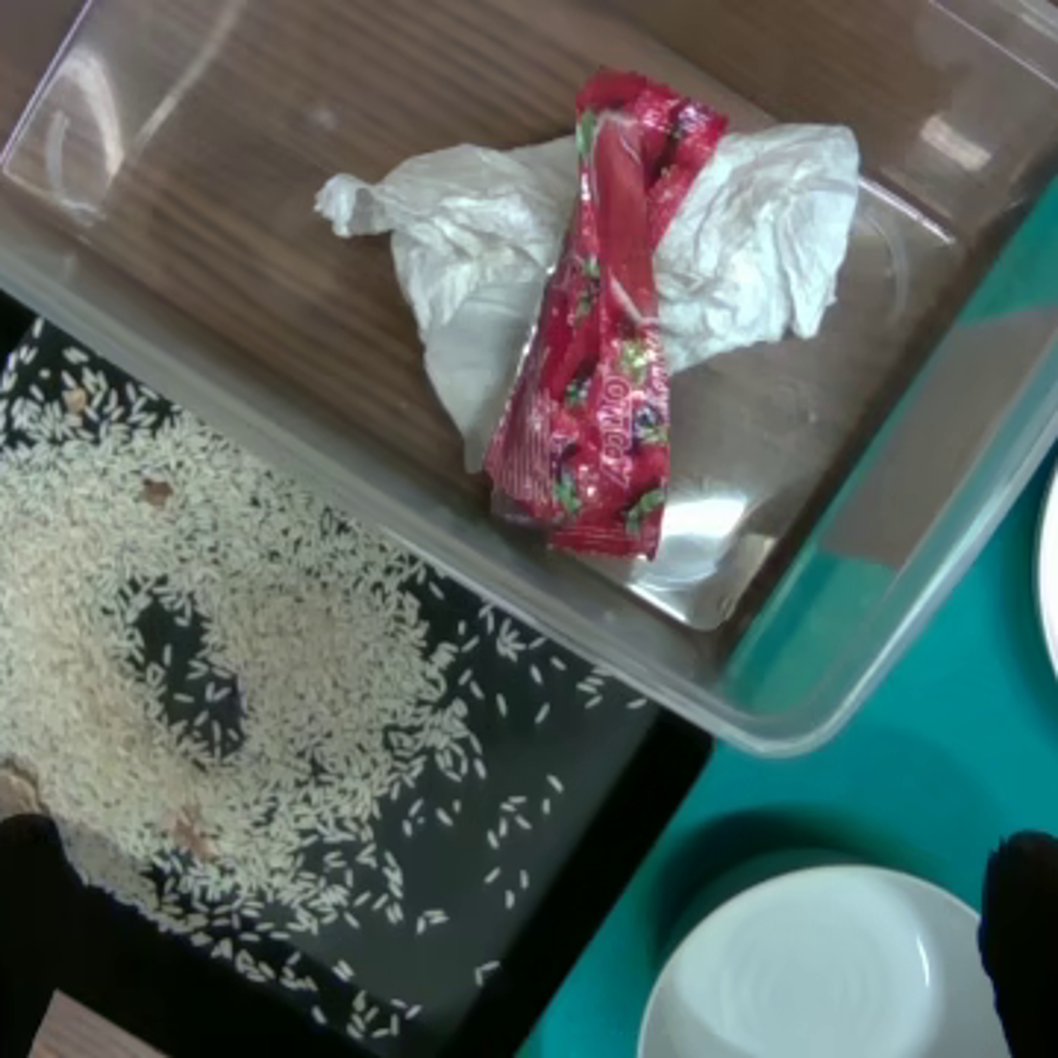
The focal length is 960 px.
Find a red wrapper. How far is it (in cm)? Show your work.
Pixel: (577, 459)
Endpoints: (564, 548), (640, 78)
Span in pixels = √((640 − 564)² + (548 − 78)²) = 476 px
True span ≈ 13.3 cm
Distance = focal length × true span / span in pixels = 960 × 13.3 / 476 = 26.8 cm
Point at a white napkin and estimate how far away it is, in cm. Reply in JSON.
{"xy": [474, 207], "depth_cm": 26.0}
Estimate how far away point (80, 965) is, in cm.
31.3
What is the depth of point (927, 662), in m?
0.322
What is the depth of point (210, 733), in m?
0.321
